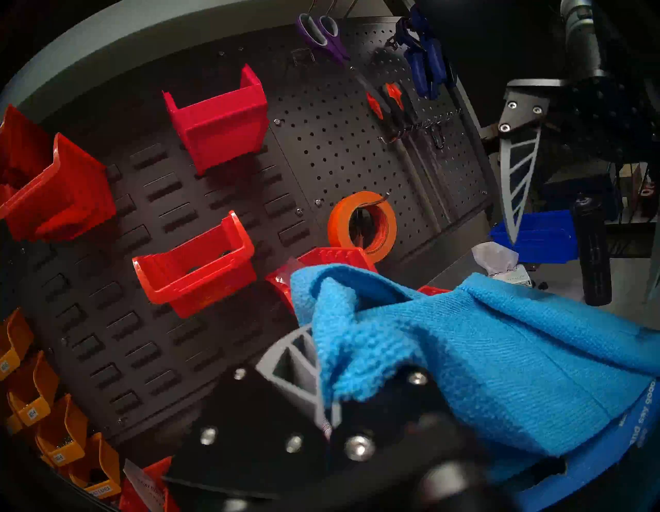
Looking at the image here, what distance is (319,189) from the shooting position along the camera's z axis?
433 mm

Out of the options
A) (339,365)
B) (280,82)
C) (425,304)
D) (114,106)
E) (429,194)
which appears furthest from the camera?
(429,194)

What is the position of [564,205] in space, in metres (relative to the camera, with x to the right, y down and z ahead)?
(0.727, -0.159, 0.654)

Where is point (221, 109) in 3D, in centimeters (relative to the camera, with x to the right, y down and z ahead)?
(-11.5, -15.6, 24.7)

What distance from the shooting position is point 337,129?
1.460 ft

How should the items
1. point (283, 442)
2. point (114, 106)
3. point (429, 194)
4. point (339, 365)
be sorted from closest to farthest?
point (283, 442)
point (339, 365)
point (114, 106)
point (429, 194)

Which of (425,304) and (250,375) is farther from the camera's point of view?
(425,304)

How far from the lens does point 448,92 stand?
1.828 ft

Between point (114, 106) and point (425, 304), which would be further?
point (114, 106)

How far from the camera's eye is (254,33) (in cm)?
38.7

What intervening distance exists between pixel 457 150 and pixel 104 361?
79.3 cm

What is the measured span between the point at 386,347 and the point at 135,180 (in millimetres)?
412

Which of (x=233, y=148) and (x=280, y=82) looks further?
(x=280, y=82)

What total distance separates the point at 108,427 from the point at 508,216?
559 millimetres

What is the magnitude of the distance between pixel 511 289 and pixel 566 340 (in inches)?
1.76

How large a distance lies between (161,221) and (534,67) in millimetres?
618

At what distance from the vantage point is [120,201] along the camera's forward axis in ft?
1.040

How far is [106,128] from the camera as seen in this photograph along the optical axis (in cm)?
30.6

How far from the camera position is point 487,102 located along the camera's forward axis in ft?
1.244

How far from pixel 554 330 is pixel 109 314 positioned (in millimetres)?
480

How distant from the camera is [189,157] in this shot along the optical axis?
0.354 meters

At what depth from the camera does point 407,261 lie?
19.65 inches

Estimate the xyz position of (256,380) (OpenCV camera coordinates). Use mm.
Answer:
(-23, 40, 77)
